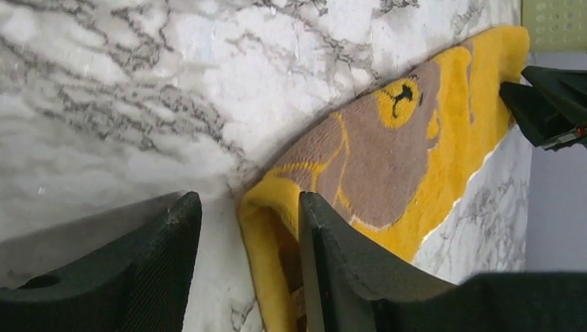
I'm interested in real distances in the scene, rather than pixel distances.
[request] Tell me the distance between the point at (418, 257) and the point at (419, 67).
[reply] My estimate is 5.8 in.
[request] Identify the one closer to the camera: the point at (476, 120) or the point at (105, 218).
[reply] The point at (105, 218), by the look of it.
[request] What's the distance from my viewpoint to the point at (261, 191)?
[reply] Somewhere near 6.4 in.
